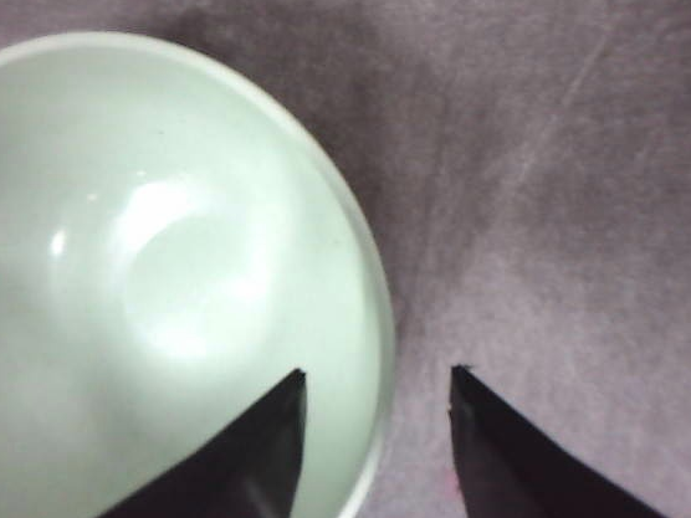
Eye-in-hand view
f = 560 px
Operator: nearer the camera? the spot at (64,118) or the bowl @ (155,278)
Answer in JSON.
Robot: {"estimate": "spot at (64,118)"}
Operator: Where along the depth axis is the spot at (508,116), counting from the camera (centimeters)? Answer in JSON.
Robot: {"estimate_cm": 15.8}
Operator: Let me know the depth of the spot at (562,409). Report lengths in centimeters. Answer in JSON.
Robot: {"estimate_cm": 16.2}
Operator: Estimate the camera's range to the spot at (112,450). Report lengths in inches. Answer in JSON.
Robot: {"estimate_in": 7.2}
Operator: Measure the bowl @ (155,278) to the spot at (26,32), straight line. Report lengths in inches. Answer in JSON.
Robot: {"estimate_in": 3.5}
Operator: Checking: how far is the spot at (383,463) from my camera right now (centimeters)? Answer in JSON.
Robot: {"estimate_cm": 17.6}
